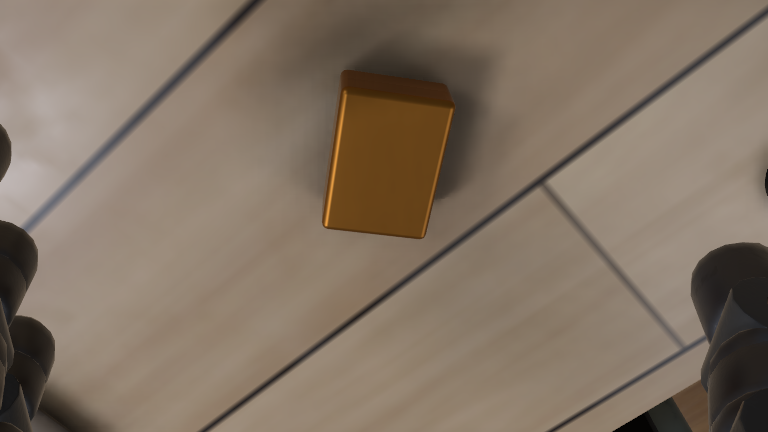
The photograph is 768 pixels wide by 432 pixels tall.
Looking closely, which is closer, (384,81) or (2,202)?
(384,81)

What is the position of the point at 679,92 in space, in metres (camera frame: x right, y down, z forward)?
(0.090, -0.038, 0.202)

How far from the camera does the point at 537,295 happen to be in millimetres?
238

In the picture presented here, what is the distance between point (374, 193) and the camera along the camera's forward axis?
0.633ft

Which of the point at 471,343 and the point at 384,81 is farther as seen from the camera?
the point at 471,343

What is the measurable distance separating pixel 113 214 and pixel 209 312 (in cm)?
4.8

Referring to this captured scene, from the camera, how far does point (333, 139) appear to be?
0.612 ft

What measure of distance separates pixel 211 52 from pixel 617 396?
202mm

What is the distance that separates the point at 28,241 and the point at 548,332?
0.592 ft

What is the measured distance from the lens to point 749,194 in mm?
222

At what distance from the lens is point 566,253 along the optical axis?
0.230 metres

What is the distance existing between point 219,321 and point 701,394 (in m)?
1.348

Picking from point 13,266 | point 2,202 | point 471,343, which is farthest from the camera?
point 471,343

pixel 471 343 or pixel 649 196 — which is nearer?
pixel 649 196

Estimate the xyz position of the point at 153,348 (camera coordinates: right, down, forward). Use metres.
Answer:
(-0.083, 0.048, 0.239)

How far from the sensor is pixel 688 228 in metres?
0.228

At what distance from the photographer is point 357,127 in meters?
0.182

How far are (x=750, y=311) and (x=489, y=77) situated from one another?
4.19 inches

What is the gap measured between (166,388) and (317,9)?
0.153 m

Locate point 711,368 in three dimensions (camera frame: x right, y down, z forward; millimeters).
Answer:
(56, 26, 113)

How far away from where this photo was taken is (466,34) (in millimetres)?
189

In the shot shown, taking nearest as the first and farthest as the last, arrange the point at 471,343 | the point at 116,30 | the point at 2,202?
the point at 116,30 → the point at 2,202 → the point at 471,343

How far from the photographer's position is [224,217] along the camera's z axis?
0.214 meters
